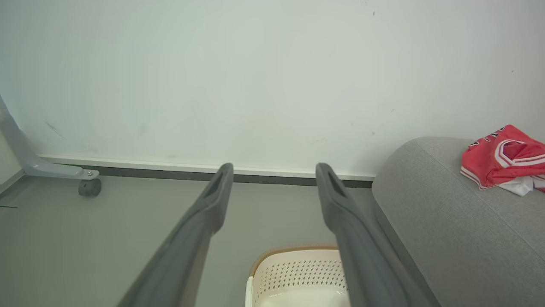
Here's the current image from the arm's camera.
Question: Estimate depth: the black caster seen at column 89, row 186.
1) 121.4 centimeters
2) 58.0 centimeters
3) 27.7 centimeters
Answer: 2

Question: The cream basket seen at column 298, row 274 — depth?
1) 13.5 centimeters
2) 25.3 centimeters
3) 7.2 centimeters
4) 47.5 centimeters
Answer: 4

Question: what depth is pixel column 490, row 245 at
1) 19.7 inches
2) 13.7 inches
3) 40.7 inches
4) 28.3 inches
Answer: 2

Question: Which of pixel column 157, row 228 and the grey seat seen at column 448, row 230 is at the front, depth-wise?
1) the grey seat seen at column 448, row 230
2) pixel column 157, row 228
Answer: 1

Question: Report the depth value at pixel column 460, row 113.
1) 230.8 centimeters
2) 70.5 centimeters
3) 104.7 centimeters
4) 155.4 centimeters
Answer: 2

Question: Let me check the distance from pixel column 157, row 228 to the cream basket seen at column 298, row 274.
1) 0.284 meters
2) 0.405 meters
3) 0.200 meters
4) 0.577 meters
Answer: 2

